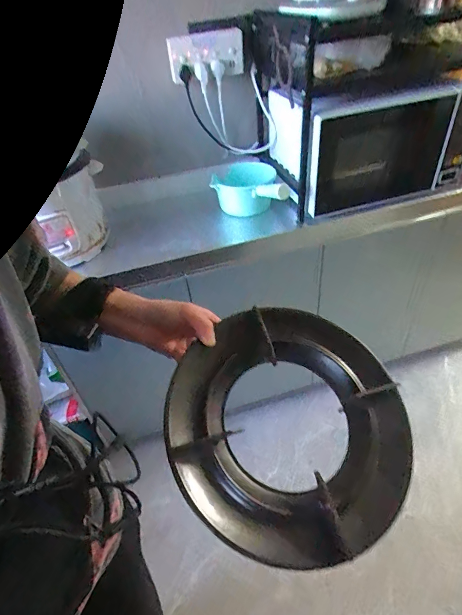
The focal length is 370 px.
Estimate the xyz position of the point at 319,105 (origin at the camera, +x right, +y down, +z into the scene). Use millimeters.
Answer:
(183, -418, 771)

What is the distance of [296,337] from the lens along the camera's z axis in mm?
449

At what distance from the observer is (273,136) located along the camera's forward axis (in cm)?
101.6

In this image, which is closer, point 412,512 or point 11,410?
point 11,410

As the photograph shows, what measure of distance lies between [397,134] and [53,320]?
84.9cm

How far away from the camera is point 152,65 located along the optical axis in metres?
0.935

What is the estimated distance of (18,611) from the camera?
0.313 metres

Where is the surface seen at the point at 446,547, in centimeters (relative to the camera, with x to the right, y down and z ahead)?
(61.2, 68.0, 105.8)

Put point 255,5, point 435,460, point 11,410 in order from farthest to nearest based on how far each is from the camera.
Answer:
1. point 435,460
2. point 255,5
3. point 11,410

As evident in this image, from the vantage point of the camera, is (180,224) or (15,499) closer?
(15,499)

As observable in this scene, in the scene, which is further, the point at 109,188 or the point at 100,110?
the point at 109,188

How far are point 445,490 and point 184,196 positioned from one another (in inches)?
47.26

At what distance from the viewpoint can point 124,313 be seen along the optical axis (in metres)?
0.425

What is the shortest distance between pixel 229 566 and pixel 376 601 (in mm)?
397

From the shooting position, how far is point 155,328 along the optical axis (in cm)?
42.4

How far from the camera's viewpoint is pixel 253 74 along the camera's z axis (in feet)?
3.251

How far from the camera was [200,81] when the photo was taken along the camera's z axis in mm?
949

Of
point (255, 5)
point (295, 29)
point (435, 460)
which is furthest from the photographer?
point (435, 460)

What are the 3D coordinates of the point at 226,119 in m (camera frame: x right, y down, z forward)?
(-0.014, -0.521, 1.034)

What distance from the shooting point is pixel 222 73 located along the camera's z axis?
944 millimetres

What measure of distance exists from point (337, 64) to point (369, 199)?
36.1 cm

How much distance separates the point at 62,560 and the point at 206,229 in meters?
0.806

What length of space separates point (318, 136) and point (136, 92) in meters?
0.497
